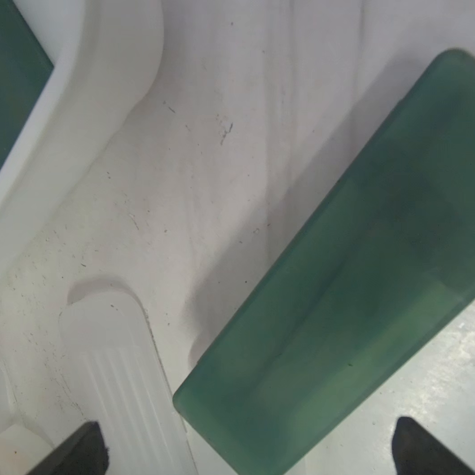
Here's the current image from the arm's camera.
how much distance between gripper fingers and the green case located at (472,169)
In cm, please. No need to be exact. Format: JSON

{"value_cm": 12}

